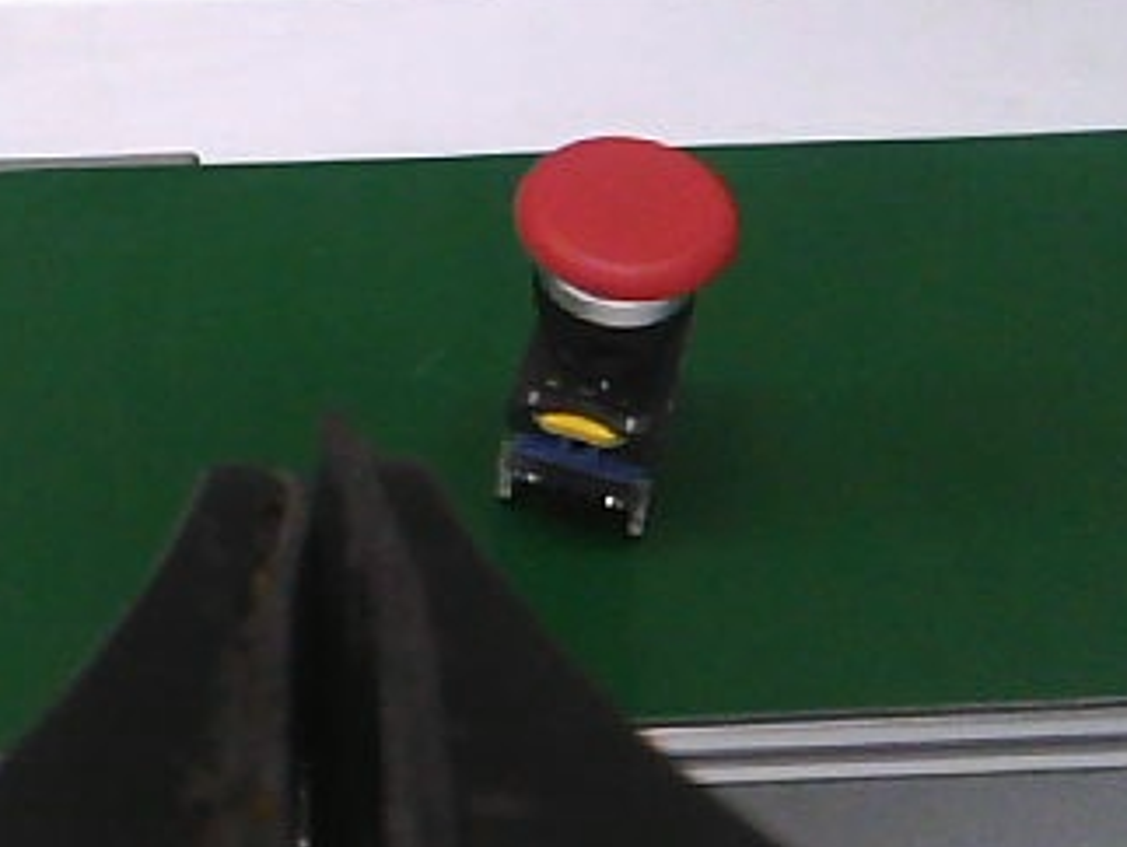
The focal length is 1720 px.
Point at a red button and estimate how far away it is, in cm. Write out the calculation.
Pixel: (621, 215)
Endpoints: (516, 218), (736, 218)
Size in pixels = 736 - 516 = 220 px
Real size ≈ 3.9 cm
Depth = focal length × real size / size in pixels = 1720 × 3.9 / 220 = 30.5 cm
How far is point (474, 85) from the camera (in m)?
0.54
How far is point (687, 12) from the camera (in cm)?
56.5
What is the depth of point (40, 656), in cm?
32.5
